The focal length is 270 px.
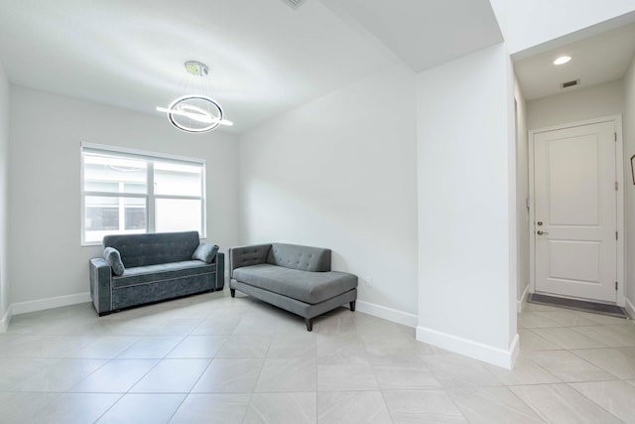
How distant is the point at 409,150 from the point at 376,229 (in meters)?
0.97

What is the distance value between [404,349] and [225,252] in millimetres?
4040

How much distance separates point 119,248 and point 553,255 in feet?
20.2

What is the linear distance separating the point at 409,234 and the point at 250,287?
215 cm

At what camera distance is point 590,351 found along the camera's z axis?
2.25m

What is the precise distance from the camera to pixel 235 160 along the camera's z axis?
5.50m

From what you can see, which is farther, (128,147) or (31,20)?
(128,147)

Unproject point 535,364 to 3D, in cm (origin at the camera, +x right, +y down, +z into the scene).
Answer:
(170, 120, 208)

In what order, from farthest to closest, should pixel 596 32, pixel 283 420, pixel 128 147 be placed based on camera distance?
pixel 128 147
pixel 596 32
pixel 283 420

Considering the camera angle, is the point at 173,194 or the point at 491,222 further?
the point at 173,194

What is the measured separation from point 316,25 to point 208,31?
38.2 inches

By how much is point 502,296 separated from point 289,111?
3753 mm

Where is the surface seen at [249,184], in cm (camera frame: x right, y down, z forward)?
(-134, -55, 521)

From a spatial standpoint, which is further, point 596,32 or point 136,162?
point 136,162

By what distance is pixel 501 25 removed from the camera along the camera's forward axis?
79.8 inches

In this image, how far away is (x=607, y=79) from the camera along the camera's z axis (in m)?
3.17

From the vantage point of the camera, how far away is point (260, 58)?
2.84 meters

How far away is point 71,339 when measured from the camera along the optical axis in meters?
2.62

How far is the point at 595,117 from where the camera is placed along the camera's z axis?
334 centimetres

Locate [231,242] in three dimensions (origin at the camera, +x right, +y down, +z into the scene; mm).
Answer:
(-1750, 627, 5410)

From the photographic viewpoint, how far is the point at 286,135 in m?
4.41

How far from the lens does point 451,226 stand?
91.7 inches

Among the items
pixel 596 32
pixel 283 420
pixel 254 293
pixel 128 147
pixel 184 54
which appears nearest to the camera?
pixel 283 420
